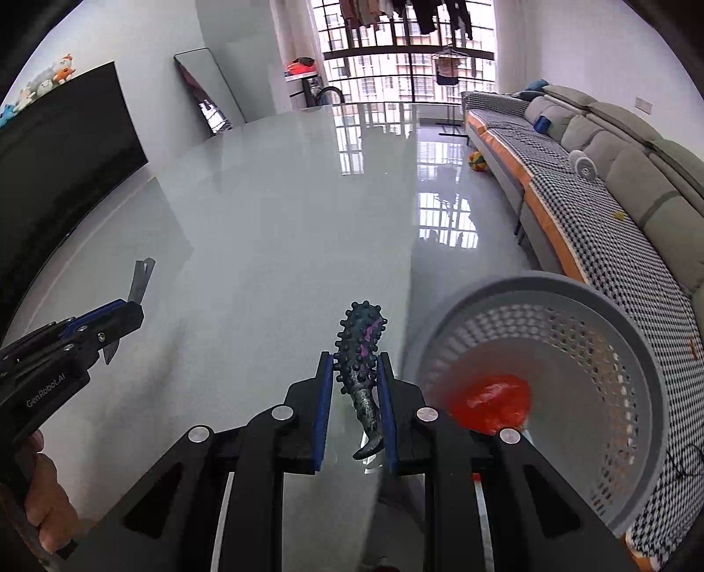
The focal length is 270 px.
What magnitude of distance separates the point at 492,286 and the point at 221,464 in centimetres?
23.4

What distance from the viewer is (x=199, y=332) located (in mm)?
195

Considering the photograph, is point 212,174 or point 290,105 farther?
point 290,105

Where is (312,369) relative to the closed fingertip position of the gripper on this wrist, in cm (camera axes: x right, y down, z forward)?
(-2.7, 0.7, 3.6)

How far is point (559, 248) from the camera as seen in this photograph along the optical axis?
2.414 ft

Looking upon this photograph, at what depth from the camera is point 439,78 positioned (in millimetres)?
2272

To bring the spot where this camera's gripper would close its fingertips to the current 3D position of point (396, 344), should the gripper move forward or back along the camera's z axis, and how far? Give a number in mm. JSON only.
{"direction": "forward", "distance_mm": 41}

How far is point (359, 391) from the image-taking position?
0.365 feet

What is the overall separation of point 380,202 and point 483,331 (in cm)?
17.6

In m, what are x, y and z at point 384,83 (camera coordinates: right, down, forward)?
(0.423, -2.948, 2.785)

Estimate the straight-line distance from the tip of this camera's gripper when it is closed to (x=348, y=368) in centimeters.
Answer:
1.4

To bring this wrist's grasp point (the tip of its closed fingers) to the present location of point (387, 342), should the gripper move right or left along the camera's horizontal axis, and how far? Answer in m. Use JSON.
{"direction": "right", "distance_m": 0.021}

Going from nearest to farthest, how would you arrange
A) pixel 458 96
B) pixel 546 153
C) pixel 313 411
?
pixel 313 411 → pixel 546 153 → pixel 458 96

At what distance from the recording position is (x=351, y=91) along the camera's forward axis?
2.93 metres

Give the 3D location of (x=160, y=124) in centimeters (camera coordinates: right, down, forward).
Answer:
(-132.1, -120.6, 120.0)

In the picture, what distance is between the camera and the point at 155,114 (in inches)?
44.22

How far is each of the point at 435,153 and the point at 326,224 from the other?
247.9cm

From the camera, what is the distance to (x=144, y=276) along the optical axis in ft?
0.47

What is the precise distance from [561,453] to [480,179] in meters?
2.06

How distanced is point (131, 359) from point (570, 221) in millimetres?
1111

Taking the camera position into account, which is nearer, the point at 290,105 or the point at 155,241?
the point at 155,241

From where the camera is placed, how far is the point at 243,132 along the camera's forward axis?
2.427ft

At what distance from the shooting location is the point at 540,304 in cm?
23.0

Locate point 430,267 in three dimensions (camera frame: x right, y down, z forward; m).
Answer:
(0.368, -0.155, 1.246)

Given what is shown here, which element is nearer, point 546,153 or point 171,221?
point 171,221

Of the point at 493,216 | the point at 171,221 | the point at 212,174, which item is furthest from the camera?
the point at 493,216

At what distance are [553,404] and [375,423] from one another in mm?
310
